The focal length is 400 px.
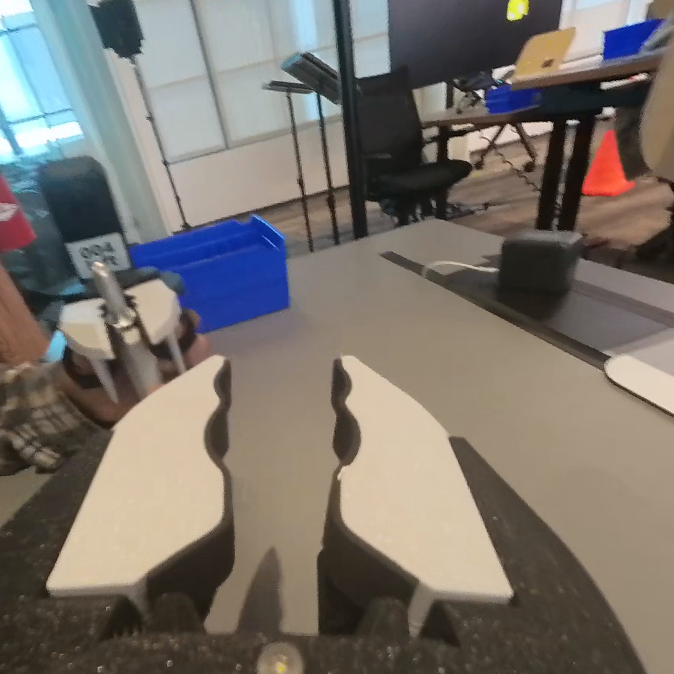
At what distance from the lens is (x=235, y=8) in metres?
4.355

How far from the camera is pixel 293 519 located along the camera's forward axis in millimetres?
272

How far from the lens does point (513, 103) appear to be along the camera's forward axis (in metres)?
2.283

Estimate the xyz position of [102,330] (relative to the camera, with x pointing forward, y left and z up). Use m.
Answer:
(0.200, 0.126, 0.002)

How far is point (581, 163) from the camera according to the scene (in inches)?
91.69

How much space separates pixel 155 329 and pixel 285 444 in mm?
178

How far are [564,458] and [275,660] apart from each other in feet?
1.012

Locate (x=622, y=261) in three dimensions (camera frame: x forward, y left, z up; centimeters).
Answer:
(234.8, -140.7, 34.5)

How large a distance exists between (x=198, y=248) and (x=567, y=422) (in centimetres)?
60.5

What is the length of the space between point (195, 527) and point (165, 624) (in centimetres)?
1.7

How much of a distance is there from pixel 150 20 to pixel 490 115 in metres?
3.620

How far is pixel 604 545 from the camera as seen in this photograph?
0.241 m

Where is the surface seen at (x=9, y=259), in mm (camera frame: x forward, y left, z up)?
(1929, 1697, 389)

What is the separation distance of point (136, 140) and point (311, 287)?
4287 mm

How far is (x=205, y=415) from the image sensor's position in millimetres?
92

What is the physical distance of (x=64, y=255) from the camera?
93.19 inches

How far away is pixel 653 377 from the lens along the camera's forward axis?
364mm

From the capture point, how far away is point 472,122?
8.024ft
